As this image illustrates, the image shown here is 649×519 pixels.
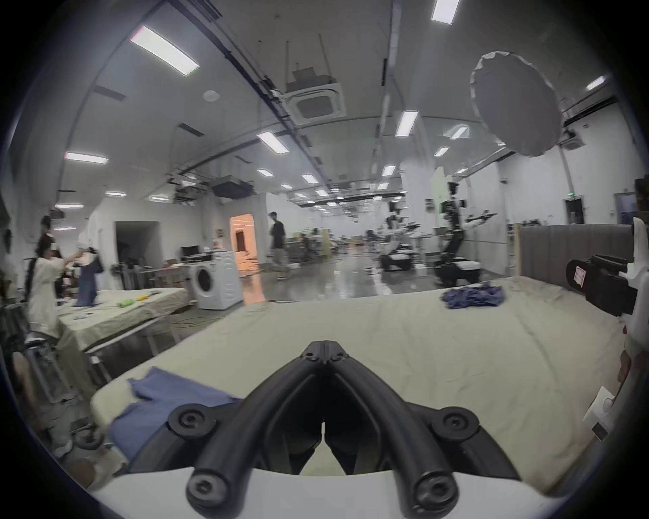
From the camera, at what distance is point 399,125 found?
3.744 metres

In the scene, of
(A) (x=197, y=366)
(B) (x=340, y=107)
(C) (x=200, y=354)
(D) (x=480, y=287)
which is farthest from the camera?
(B) (x=340, y=107)

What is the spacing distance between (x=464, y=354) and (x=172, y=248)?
24.925ft

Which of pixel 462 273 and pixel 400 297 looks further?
pixel 462 273

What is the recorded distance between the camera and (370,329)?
692 millimetres

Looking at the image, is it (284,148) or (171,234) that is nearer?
(284,148)

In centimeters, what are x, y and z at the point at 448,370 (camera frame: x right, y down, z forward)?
(31.3, 27.9, 36.9)

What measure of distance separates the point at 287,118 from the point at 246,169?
13.315 ft

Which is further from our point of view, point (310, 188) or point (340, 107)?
point (310, 188)

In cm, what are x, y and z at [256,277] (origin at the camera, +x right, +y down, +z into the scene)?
(-202.5, 51.6, 544.8)

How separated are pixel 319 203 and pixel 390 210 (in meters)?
3.926

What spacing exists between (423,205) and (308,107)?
15.095 feet

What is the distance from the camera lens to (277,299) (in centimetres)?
311.8

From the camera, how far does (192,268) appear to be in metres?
2.435

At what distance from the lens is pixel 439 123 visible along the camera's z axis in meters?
5.042

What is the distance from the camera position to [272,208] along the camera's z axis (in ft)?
23.088

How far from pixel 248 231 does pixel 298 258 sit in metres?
2.406

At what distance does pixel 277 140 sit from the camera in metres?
3.964

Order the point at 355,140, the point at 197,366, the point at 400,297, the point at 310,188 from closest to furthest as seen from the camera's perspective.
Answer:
the point at 197,366 → the point at 400,297 → the point at 355,140 → the point at 310,188

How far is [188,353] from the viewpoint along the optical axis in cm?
54.9

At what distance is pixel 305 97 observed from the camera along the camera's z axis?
96.04 inches

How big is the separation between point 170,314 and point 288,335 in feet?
3.941

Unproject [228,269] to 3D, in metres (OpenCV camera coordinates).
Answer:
(-1.455, 0.141, 2.678)
